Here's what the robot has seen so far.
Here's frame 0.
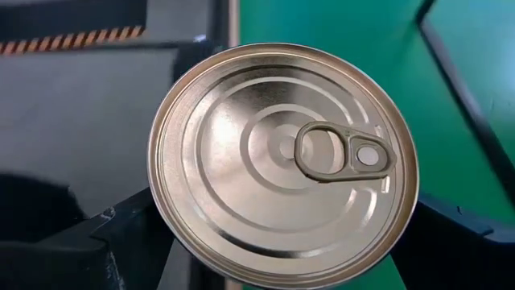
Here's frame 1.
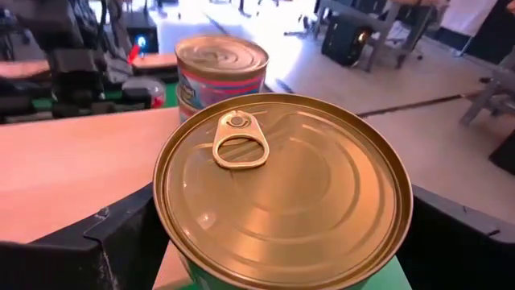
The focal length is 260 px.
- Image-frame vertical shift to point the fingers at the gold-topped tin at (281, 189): up
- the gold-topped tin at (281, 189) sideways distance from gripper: 0.1 inches to the left
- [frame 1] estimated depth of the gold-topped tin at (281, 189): 3.4 inches
